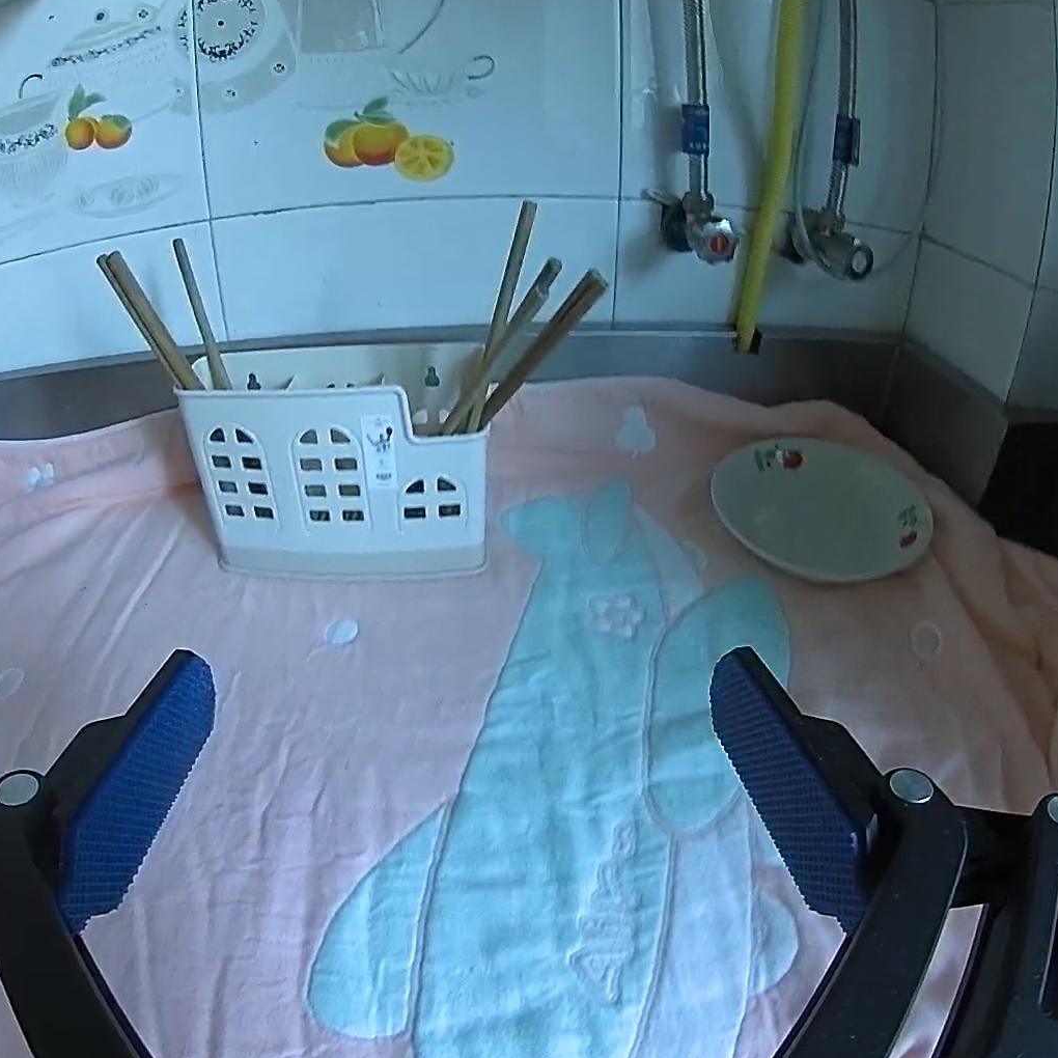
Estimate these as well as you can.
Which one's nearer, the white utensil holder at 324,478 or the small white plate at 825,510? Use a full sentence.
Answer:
The white utensil holder at 324,478 and the small white plate at 825,510 differ in depth, and the closer of them is the white utensil holder.
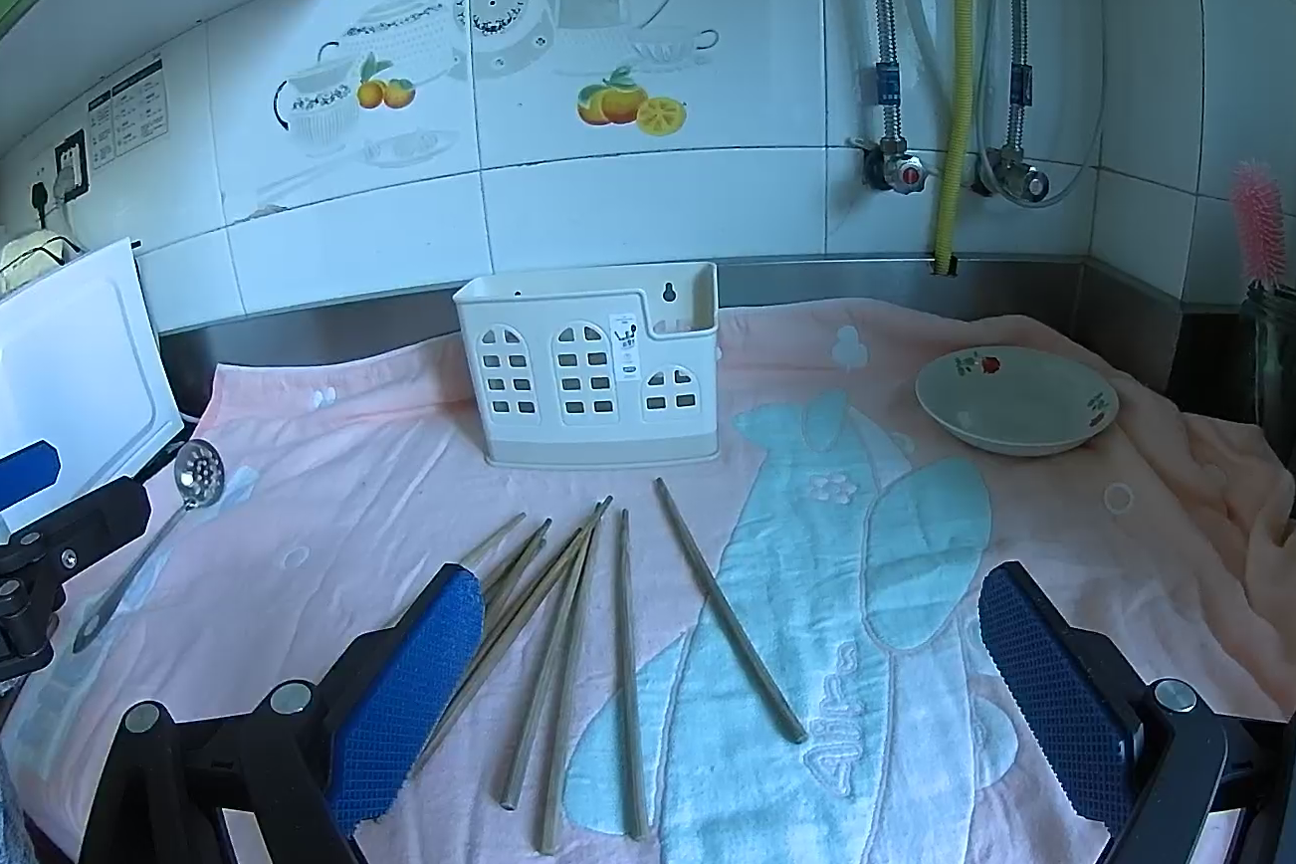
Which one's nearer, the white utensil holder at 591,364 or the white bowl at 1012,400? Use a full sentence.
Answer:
The white utensil holder at 591,364 and the white bowl at 1012,400 differ in depth, and the closer of them is the white utensil holder.
